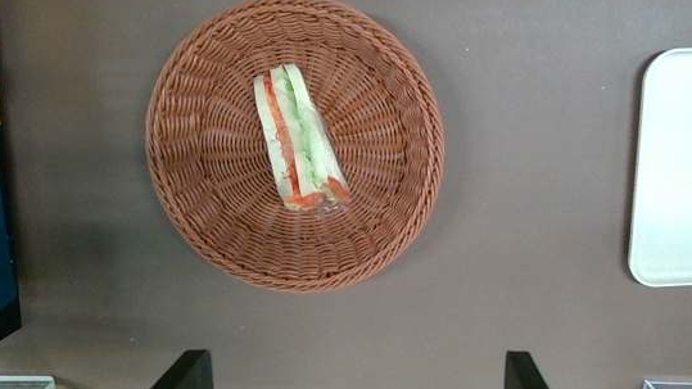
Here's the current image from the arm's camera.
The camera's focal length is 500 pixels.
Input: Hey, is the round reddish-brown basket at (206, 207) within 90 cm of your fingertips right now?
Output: yes
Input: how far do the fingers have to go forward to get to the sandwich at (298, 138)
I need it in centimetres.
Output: 29.6 cm
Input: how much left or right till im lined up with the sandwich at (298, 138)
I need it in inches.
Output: left 3.0 in
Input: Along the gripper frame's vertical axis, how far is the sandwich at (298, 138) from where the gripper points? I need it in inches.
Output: up 2.3 in
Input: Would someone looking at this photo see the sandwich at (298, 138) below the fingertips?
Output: no
